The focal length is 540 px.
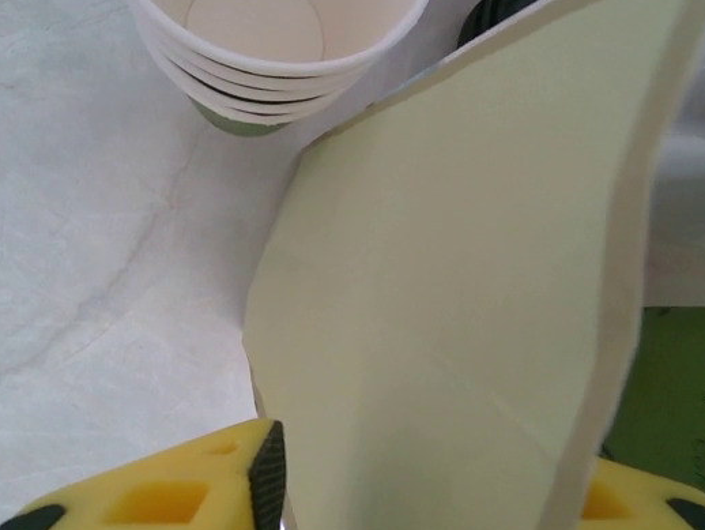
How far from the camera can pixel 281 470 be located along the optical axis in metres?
0.091

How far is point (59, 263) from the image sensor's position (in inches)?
10.97

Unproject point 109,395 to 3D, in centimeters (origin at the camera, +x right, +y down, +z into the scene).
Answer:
(-13.0, 7.0, 28.9)

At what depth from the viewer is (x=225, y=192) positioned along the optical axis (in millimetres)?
297

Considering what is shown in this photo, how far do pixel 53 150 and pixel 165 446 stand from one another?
0.169 meters

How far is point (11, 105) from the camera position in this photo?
0.268 m

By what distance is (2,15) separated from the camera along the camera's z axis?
0.867ft

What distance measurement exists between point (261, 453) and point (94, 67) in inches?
10.54

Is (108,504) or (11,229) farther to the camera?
(11,229)

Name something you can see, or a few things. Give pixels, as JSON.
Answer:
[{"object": "green cup", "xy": [686, 393]}]

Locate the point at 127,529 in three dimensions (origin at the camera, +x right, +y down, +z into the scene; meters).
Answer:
(-0.025, 0.029, 0.059)

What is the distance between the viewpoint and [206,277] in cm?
29.7

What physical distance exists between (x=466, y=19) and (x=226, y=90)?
0.657 feet

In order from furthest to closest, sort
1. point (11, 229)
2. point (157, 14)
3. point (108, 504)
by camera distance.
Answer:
point (11, 229)
point (157, 14)
point (108, 504)

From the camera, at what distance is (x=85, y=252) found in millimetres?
281

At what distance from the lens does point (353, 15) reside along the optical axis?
8.09 inches

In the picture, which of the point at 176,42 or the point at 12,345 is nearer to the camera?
the point at 176,42

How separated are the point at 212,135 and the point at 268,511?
0.809 feet
